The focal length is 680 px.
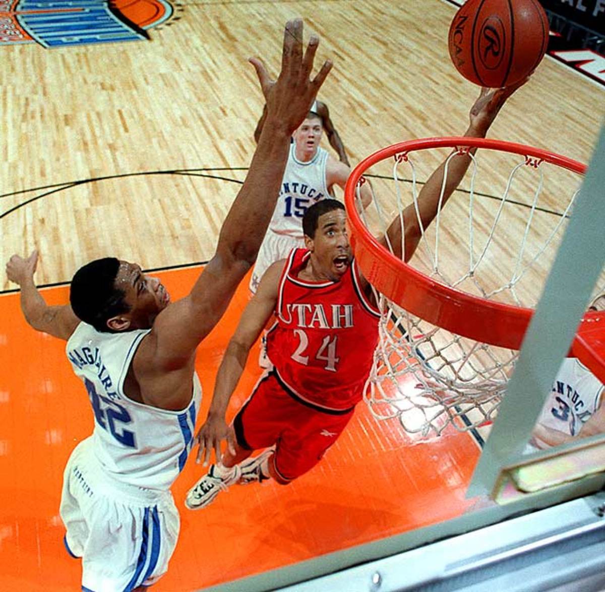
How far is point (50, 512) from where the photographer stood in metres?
2.65

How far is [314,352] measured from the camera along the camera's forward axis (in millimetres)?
2389

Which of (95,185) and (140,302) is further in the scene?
(95,185)

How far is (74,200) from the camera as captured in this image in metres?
4.70

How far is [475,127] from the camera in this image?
211cm

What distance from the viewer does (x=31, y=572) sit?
2.41 m

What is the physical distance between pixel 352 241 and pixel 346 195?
0.19 meters

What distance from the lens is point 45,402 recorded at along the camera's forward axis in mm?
3125

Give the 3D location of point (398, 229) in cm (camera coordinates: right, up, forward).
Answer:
(32, 23, 232)

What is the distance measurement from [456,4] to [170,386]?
8.77 m

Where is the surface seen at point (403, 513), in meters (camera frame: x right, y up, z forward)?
(0.15, -0.33, 1.03)

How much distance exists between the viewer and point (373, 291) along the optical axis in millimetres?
2301

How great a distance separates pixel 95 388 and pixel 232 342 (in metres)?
0.57

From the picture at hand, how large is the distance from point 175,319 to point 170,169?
379cm

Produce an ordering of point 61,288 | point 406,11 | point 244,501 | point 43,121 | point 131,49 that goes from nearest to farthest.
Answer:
point 244,501 < point 61,288 < point 43,121 < point 131,49 < point 406,11

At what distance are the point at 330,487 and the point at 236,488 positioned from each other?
383mm

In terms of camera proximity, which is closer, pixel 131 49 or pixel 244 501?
pixel 244 501

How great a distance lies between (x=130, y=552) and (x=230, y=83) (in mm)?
5522

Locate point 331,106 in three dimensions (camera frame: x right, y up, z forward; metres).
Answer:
(0.27, 1.74, 6.25)

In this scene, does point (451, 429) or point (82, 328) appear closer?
point (82, 328)

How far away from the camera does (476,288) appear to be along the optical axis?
368 cm

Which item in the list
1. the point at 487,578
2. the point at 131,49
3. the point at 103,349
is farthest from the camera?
the point at 131,49

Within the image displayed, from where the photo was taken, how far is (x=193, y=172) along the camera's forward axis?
5.11 meters
